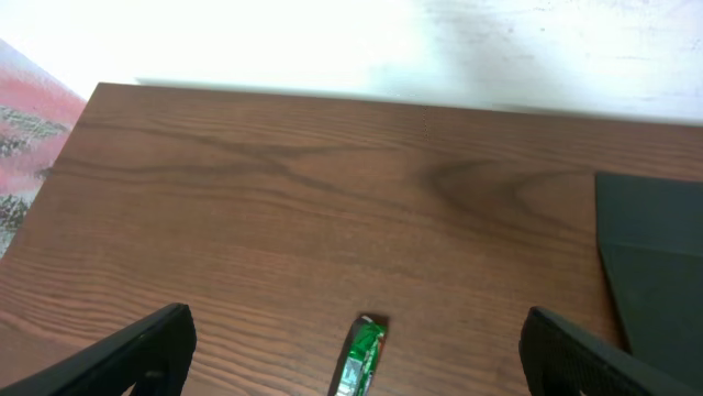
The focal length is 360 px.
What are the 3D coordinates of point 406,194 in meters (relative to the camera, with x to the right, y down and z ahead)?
(0.059, -0.005, 0.401)

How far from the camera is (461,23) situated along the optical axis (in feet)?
1.179

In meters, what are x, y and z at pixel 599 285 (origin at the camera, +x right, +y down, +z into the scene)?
(0.233, 0.083, 0.336)

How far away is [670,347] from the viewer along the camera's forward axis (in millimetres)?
270

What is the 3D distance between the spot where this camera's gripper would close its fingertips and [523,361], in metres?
0.047

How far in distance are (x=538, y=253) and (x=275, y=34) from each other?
38.1 cm

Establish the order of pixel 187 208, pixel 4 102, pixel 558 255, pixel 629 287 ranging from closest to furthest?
pixel 629 287 → pixel 558 255 → pixel 187 208 → pixel 4 102

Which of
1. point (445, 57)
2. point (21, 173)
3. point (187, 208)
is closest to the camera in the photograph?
point (445, 57)

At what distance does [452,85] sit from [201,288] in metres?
0.375

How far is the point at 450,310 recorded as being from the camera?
1.142ft

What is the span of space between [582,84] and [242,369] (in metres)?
0.469

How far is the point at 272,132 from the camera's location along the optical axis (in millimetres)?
462

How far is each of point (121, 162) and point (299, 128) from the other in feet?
0.829

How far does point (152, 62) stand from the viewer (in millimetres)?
516

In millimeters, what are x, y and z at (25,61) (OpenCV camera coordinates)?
(-542, -226, 583)

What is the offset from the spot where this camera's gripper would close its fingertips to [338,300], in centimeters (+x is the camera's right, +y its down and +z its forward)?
(-1.5, 7.2, 27.3)

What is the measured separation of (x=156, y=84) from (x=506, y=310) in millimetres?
583

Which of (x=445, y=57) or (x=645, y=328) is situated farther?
(x=445, y=57)

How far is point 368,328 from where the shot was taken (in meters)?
0.335

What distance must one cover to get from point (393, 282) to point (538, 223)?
16.1cm

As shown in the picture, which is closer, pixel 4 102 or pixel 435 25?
pixel 435 25

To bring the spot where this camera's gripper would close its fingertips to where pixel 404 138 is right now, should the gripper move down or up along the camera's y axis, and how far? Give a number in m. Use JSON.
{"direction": "up", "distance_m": 0.106}

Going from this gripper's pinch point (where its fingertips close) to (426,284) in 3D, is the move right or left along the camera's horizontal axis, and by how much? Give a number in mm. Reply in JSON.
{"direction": "right", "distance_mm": 74}

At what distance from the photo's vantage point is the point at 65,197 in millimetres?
476

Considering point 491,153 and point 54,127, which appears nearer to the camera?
point 491,153

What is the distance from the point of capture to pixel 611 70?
363 millimetres

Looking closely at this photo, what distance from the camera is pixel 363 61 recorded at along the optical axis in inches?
16.88
